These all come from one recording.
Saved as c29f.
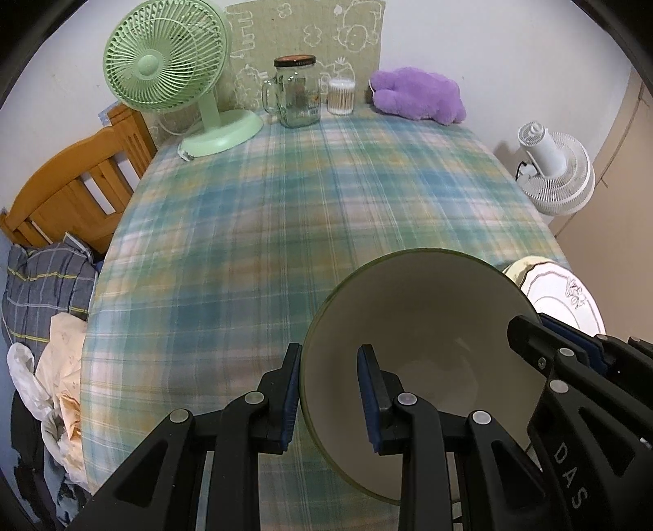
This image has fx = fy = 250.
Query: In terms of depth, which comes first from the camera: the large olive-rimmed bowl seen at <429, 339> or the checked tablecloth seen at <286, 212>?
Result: large olive-rimmed bowl
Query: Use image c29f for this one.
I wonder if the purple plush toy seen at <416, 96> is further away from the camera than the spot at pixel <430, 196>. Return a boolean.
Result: true
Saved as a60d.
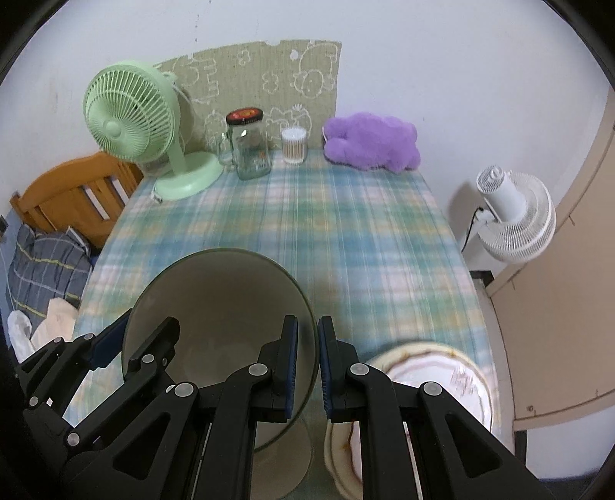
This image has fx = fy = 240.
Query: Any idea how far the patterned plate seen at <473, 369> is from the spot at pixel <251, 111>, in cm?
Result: 51.9
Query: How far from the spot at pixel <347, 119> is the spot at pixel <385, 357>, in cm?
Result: 45.8
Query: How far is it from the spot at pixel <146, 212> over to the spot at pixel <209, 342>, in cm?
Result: 39.3
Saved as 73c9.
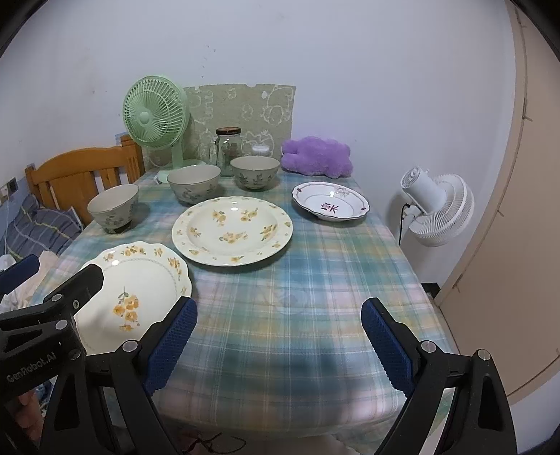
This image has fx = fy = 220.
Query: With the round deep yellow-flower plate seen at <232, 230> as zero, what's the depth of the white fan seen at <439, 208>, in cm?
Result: 18.8
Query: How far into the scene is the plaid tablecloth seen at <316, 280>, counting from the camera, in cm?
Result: 30.9
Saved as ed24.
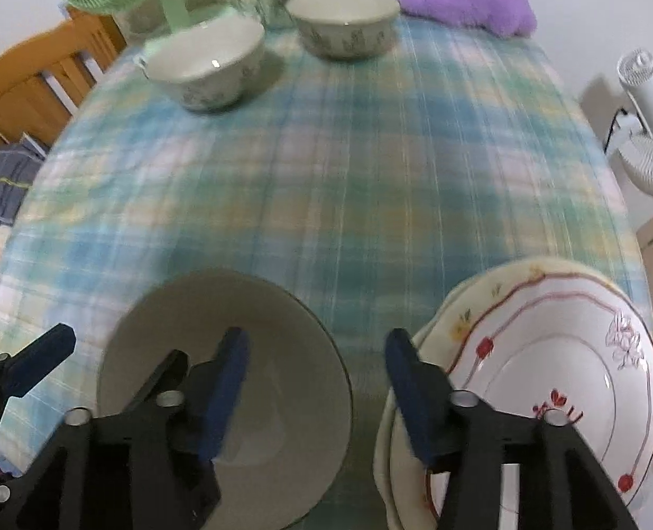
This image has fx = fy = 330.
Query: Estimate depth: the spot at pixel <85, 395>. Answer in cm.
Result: 18.5
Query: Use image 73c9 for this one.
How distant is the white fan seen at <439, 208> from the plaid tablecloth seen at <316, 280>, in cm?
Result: 55.4
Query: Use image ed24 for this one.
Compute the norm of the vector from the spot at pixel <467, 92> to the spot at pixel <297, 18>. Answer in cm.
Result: 18.8
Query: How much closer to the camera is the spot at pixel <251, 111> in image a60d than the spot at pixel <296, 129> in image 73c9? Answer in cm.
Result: 30.6
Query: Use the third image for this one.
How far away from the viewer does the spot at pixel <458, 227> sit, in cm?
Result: 51.1
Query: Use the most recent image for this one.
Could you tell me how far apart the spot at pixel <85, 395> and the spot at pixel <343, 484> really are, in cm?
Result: 19.8
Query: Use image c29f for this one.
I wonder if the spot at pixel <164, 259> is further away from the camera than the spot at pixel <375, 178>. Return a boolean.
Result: false
